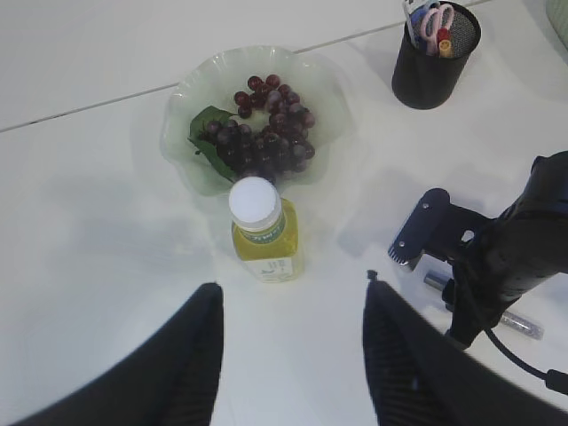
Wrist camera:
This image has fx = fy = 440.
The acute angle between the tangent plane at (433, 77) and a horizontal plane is 87°.
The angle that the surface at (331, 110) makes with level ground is 10°.
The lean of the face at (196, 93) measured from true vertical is 53°.
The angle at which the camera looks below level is 70°.
